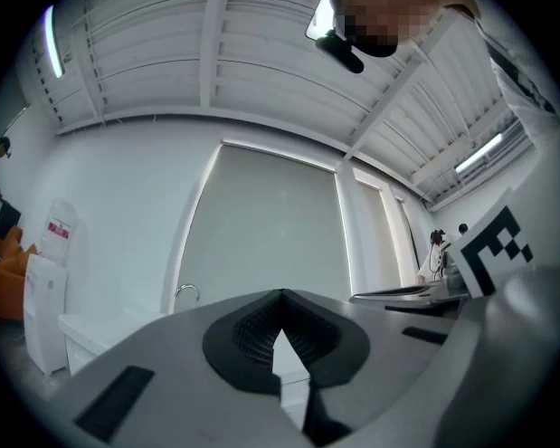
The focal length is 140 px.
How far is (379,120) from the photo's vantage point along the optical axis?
46.56 inches

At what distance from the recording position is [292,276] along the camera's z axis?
1078 mm

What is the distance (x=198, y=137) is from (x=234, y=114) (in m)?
0.474

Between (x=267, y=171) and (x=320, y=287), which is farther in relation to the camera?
(x=267, y=171)

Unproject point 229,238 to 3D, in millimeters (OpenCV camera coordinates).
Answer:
(-407, 116, 1056)

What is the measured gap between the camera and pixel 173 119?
119.3 cm

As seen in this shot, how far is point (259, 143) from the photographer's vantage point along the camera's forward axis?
147.5 cm

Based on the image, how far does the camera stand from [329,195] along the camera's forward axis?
1.580 meters

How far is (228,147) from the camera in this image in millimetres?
1441

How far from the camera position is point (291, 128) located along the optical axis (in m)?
1.415

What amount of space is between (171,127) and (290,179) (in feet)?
5.110

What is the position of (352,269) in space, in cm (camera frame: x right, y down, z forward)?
(72.1, 45.2, 123.1)

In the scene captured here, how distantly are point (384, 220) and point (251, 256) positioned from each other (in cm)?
194.5

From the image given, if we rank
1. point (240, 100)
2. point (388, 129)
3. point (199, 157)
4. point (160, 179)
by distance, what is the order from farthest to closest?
1. point (388, 129)
2. point (240, 100)
3. point (199, 157)
4. point (160, 179)

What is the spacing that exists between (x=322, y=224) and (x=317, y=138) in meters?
1.082

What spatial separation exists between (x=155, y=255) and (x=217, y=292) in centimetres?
49.5

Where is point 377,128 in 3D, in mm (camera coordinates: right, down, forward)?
(1320, -1304, 1388)

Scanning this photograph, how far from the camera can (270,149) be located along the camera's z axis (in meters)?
1.543

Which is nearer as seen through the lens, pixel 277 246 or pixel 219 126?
pixel 277 246

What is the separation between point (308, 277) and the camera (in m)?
1.109

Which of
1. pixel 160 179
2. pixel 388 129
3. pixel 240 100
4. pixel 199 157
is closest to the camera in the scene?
pixel 160 179

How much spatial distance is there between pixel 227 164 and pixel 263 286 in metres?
1.248

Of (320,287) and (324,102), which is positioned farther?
(324,102)
